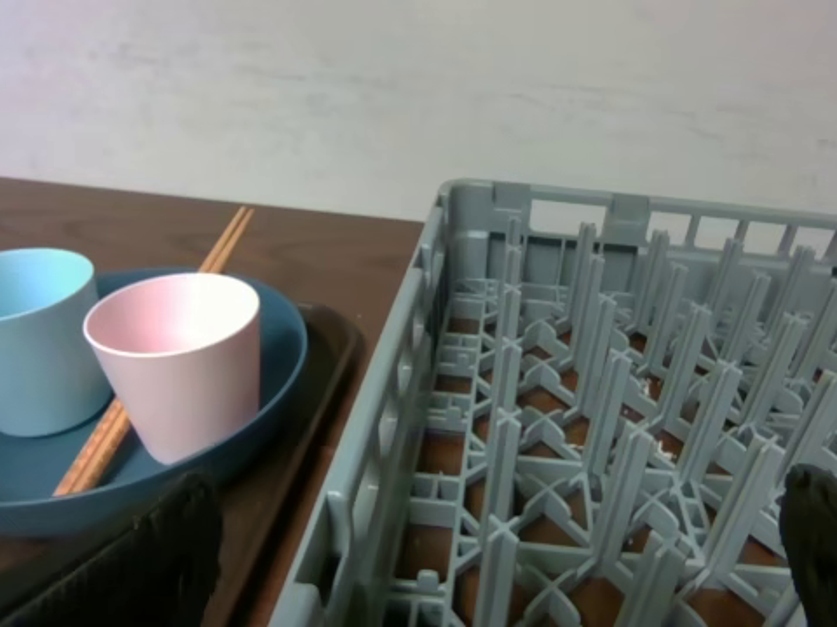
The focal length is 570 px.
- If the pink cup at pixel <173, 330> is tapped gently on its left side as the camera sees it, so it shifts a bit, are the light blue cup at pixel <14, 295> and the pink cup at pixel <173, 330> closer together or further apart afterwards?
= further apart
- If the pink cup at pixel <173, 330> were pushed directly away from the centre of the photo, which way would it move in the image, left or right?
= left
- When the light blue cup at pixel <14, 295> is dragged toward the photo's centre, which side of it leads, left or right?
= right
